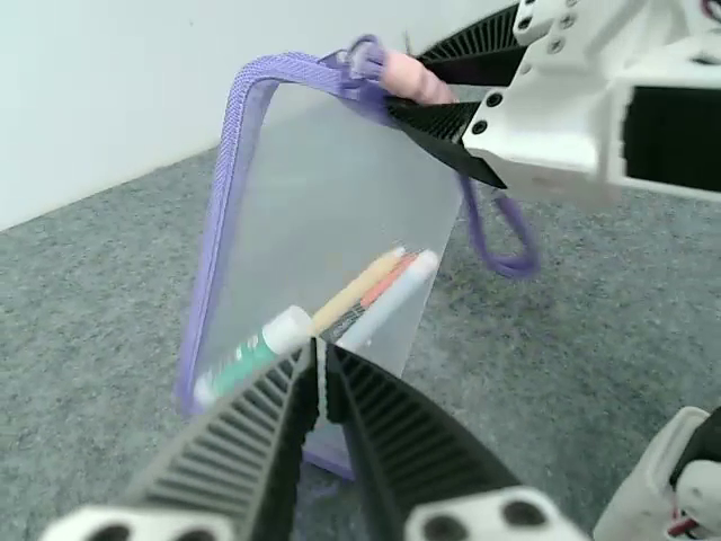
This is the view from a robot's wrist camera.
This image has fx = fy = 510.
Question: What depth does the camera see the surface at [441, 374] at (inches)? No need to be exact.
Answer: About 14 inches from the camera.

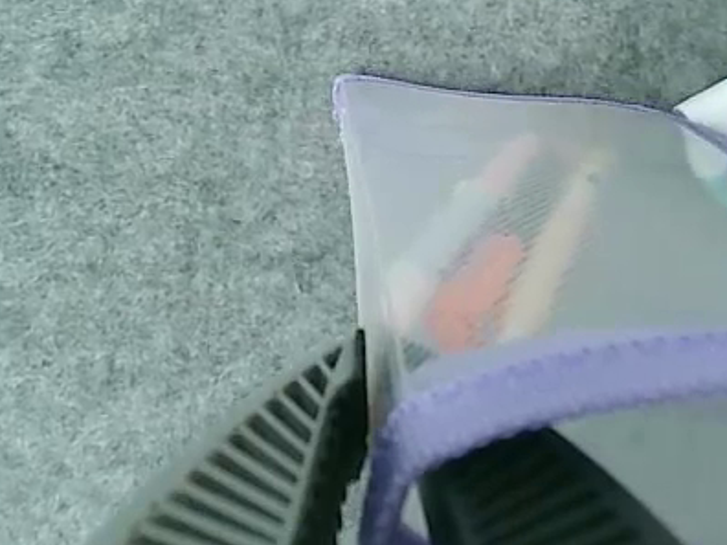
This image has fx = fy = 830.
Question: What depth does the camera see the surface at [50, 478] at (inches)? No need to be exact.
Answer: About 11 inches from the camera.

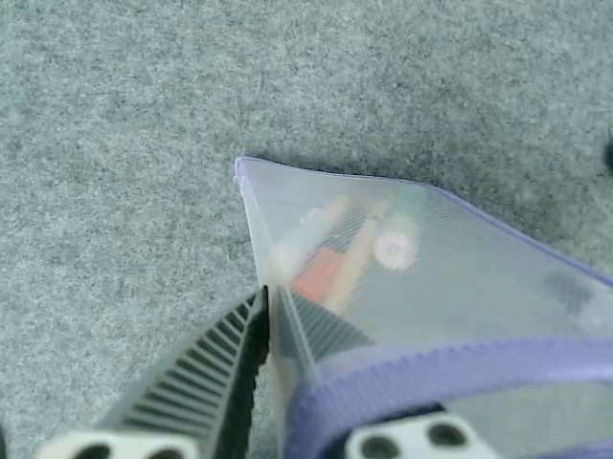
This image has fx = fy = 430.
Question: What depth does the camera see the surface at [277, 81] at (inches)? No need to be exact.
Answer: About 11 inches from the camera.

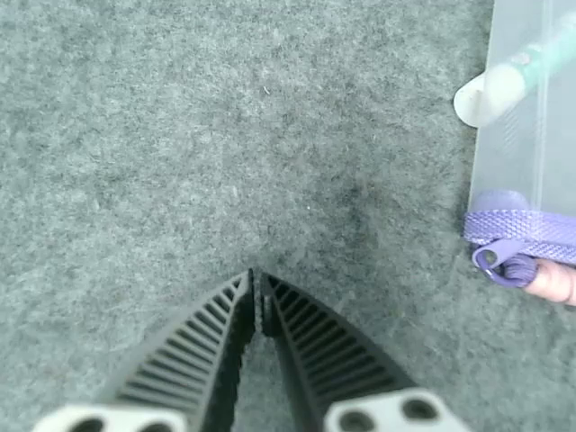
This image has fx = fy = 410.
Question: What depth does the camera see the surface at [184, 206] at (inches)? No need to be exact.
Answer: About 6 inches from the camera.

